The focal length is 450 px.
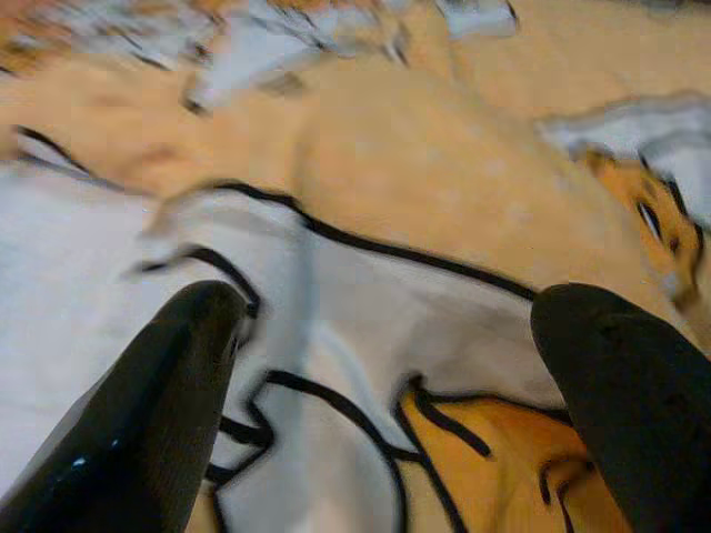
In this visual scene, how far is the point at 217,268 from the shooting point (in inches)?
7.69

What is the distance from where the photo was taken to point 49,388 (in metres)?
0.19

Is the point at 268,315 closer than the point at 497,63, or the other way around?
the point at 268,315

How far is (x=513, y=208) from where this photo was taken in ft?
0.67

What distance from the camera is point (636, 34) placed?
478 millimetres

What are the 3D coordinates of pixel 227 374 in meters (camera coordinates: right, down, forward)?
(-0.026, 0.023, 0.093)

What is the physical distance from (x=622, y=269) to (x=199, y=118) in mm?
236

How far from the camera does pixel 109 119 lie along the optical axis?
29.8 centimetres

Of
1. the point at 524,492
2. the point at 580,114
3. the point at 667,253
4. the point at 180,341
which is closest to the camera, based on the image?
the point at 180,341

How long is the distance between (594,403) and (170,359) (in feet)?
0.24

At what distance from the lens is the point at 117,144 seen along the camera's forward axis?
29.1 centimetres

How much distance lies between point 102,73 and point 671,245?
395mm

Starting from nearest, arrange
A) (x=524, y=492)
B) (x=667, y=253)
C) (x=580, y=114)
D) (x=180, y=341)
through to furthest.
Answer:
1. (x=180, y=341)
2. (x=524, y=492)
3. (x=667, y=253)
4. (x=580, y=114)

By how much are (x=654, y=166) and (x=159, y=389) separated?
1.132 ft

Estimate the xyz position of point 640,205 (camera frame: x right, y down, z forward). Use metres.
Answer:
(0.178, -0.037, 0.281)

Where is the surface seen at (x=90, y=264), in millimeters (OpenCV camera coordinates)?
(-143, 0, 244)

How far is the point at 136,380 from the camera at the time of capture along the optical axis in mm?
64

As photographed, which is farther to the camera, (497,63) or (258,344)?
(497,63)

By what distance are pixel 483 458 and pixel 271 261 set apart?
12.4cm

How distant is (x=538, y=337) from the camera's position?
4.07 inches

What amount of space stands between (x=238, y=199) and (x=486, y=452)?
0.514ft

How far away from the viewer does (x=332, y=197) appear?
0.21 metres

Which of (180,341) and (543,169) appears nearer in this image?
(180,341)
